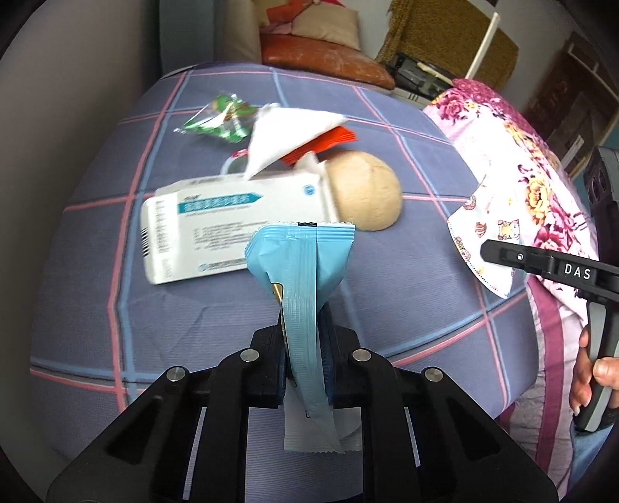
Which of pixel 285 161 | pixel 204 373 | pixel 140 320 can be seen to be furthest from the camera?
pixel 285 161

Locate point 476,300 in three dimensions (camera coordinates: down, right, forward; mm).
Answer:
(53, 188, 204)

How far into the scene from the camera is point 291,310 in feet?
0.286

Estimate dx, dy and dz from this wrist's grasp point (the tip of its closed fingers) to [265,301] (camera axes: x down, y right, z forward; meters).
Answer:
(-0.001, -0.025, 0.030)

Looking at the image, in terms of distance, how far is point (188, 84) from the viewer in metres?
0.297

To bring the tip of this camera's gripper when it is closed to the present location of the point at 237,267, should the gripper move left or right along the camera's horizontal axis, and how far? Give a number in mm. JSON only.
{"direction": "left", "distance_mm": 43}

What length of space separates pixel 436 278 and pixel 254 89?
1.218 ft

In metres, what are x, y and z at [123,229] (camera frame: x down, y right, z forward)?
(-0.019, -0.152, 0.160)

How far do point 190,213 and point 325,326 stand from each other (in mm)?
115

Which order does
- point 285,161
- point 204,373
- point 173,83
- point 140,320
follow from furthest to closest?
point 173,83
point 285,161
point 140,320
point 204,373

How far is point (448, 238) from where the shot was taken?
0.776ft

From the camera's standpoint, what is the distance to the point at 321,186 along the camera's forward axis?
0.569 feet

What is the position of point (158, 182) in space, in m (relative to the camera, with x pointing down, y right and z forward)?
(-0.067, -0.137, 0.190)

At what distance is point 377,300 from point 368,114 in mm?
322

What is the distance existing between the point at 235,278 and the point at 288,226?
74 mm

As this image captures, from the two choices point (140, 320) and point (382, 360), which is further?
point (140, 320)

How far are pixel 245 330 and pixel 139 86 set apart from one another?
0.746 meters

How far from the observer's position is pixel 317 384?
0.261ft

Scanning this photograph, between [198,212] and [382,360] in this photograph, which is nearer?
[382,360]

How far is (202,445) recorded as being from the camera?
40 mm

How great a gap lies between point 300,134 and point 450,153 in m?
0.343

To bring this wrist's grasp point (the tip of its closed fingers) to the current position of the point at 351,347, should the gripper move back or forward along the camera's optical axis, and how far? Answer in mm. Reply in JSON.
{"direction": "back", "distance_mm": 48}

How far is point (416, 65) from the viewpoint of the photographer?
1.193 m

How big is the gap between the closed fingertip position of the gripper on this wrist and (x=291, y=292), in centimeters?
4.5

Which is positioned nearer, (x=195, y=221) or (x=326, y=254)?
(x=326, y=254)

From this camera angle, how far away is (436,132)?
39.3 cm

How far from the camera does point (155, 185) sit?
18.7 centimetres
